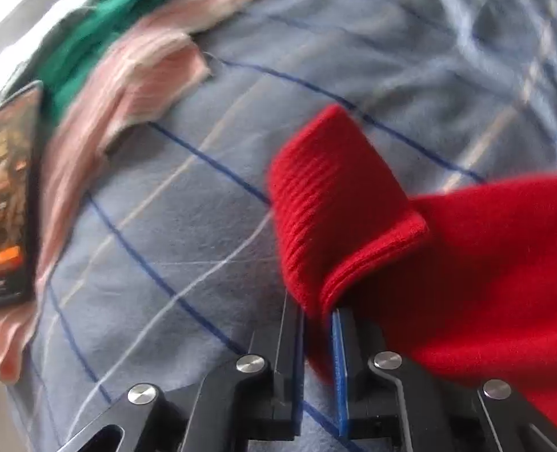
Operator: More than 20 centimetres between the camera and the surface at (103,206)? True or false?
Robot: False.
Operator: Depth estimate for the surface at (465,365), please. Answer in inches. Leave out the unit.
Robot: 3.3
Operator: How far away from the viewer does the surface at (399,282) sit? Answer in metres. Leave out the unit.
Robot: 0.101
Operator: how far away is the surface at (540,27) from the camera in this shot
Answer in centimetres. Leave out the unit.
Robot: 13.6
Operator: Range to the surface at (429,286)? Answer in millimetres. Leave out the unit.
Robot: 100
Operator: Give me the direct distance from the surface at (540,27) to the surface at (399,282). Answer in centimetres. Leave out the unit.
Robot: 17.5
